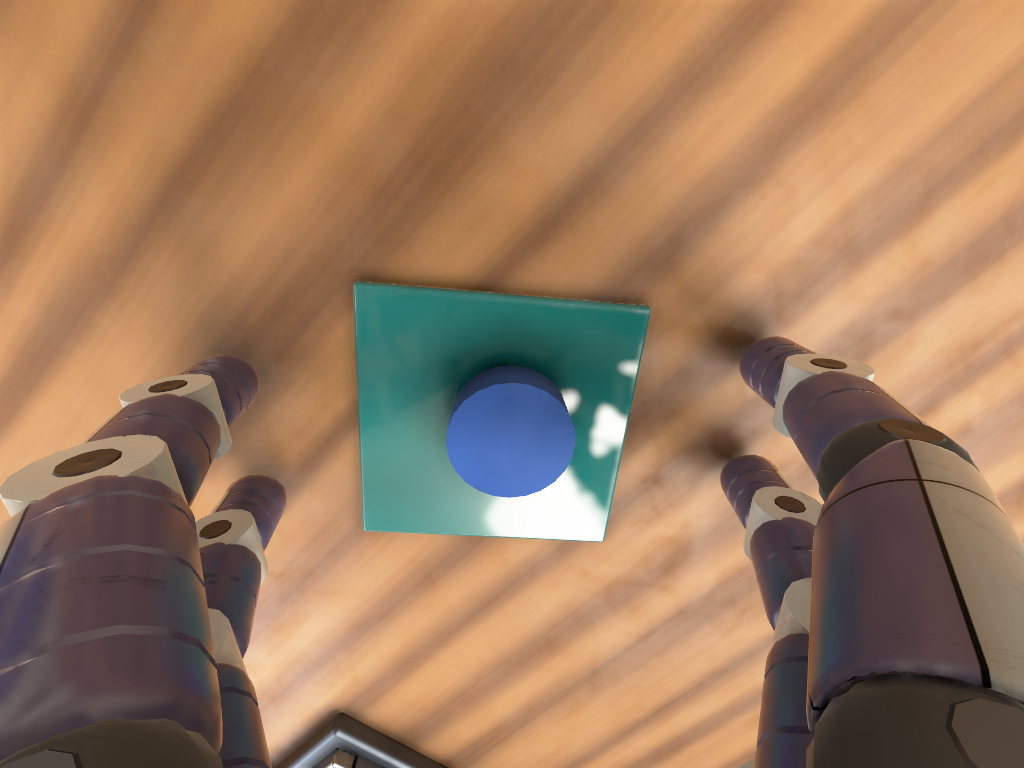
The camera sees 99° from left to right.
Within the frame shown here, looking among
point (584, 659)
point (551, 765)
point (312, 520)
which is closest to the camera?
point (312, 520)

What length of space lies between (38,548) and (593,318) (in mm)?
175

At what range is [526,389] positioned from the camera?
180 millimetres

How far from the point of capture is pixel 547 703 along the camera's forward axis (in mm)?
292

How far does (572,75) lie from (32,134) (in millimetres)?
206

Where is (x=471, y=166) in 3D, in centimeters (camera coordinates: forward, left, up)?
(17.5, 1.6, 8.7)

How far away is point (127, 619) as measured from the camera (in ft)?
0.20

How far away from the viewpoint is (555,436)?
0.613 feet

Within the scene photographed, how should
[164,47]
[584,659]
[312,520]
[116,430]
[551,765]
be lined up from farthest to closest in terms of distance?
[551,765] > [584,659] > [312,520] > [164,47] > [116,430]

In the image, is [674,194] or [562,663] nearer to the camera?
[674,194]

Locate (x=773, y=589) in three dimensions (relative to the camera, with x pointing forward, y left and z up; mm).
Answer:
(144, -86, -68)

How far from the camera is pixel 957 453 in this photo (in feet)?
0.32

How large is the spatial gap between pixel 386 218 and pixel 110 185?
10.8 centimetres

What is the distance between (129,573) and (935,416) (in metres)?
0.32

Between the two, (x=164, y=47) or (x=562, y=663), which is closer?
(x=164, y=47)

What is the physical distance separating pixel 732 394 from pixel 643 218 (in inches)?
3.81

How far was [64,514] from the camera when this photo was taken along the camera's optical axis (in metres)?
0.08

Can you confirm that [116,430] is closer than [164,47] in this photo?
Yes

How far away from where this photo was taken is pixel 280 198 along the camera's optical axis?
17.7 cm

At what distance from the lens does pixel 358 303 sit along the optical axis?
187mm

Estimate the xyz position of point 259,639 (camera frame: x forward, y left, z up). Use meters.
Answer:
(0.262, 0.152, -0.153)

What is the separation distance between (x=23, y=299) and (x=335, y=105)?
6.29 inches

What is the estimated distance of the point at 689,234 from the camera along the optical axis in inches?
7.36
